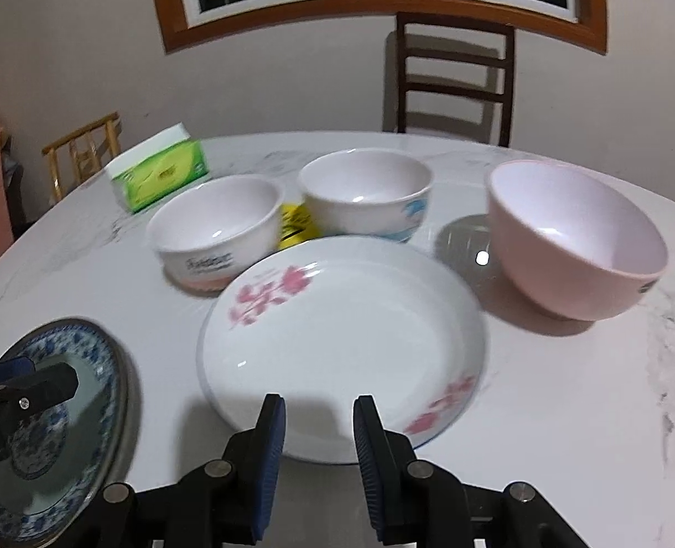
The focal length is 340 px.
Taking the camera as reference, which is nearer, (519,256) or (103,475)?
(103,475)

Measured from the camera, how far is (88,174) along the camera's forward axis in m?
1.206

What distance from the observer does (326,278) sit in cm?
25.5

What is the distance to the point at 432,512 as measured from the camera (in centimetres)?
5.8

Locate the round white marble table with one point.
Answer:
(600, 429)

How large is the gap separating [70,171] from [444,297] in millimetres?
1880

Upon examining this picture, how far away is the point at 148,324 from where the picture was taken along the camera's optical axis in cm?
24.7

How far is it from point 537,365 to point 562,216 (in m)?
0.144

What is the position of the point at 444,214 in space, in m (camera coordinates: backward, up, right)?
(-0.337, 0.063, 0.110)

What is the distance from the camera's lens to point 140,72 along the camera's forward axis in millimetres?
1047

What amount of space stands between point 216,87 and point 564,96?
3.946 ft

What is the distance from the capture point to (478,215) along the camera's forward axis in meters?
0.332

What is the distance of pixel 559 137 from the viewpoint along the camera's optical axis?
907 mm

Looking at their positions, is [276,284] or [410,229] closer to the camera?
[276,284]

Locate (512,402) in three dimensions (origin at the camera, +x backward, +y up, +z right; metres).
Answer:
(-0.176, -0.074, 0.108)

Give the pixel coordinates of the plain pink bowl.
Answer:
(572, 247)

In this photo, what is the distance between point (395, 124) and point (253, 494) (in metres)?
1.166

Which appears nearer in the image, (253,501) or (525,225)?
(253,501)

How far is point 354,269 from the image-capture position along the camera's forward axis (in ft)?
0.834
